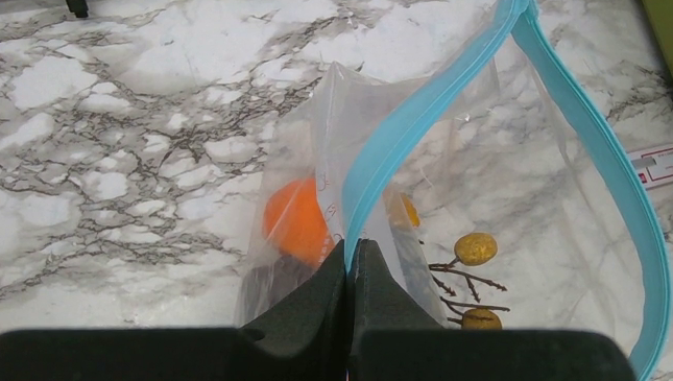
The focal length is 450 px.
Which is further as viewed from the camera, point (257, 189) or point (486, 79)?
point (486, 79)

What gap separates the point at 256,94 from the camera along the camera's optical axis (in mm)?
383

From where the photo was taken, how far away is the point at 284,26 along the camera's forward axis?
0.406 meters

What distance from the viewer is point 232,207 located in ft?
1.157

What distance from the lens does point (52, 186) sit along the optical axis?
34.1cm

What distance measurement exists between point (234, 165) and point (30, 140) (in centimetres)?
14.5

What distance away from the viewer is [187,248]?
1.114 feet

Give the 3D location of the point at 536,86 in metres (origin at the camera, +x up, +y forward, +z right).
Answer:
(0.102, 0.424, 0.195)

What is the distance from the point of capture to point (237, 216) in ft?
1.152

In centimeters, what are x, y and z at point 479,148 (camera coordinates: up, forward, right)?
(3.7, 39.5, 12.8)

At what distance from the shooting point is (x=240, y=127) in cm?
37.3

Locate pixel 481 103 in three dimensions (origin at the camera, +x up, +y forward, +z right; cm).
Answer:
(8.0, 40.9, 13.5)

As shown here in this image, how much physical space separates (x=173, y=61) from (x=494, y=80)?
28.1 centimetres

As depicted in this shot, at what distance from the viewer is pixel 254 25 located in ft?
1.321

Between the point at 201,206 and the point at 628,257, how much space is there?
0.368 m

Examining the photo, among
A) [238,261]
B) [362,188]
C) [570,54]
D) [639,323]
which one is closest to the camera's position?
[362,188]

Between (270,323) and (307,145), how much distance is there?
0.296m

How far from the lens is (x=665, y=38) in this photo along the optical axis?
1.414 feet

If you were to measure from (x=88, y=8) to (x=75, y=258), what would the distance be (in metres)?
0.206

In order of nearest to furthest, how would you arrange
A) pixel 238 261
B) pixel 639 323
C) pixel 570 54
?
1. pixel 238 261
2. pixel 639 323
3. pixel 570 54

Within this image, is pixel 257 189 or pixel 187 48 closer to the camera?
pixel 257 189

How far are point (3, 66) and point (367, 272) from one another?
0.380 m
